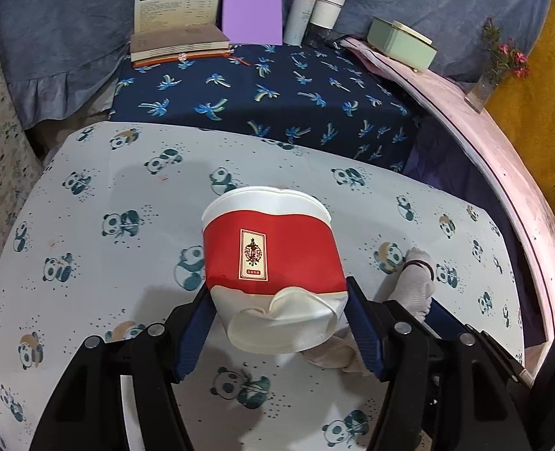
Which is further into the scene, point column 235, row 217 or point column 454, row 207? Answer in a sentence. Point column 454, row 207 is deeper.
How far off is point column 454, row 207 from point column 195, row 409? (Unit: metres) Tell me briefly. Estimated: 0.364 m.
what is distance of point column 195, row 409 to the camera
(Unit: metres) Tell me briefly. Close to 0.108 m.
Where along the depth axis is point column 226, row 212, counting from the camera? (Unit: metres) Tell me briefly. 0.133 m or so.
Point column 218, row 158 vs point column 230, row 221, which is nearer the lens? Tell me briefly. Point column 230, row 221, I think.
